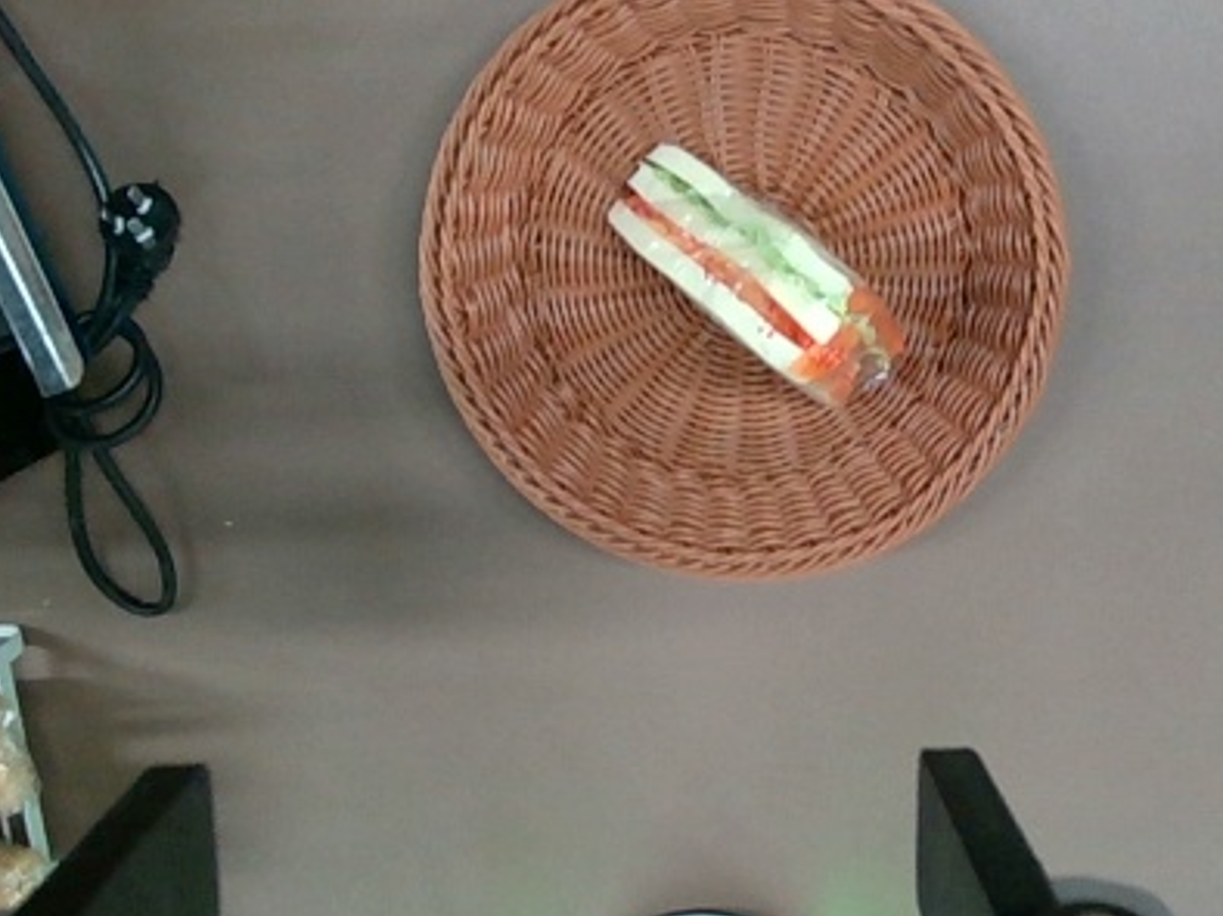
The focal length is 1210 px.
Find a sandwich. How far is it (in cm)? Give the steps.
Location: (752, 271)
Edges: (720, 323), (799, 228)
Size in pixels = sqrt((799 - 720)**2 + (323 - 228)**2) = 124 px
Actual size ~ 5.1 cm
Depth = focal length * actual size / size in pixels = 1210 * 5.1 / 124 = 49.8 cm
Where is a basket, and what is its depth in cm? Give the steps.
Location: (532, 436)
Edges: (420, 260), (1069, 260)
Size in pixels = 1069 - 420 = 649 px
Actual size ~ 29.4 cm
Depth = focal length * actual size / size in pixels = 1210 * 29.4 / 649 = 54.8 cm
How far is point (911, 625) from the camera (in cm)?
64.7
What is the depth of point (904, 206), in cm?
57.6
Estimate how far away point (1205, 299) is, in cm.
60.0
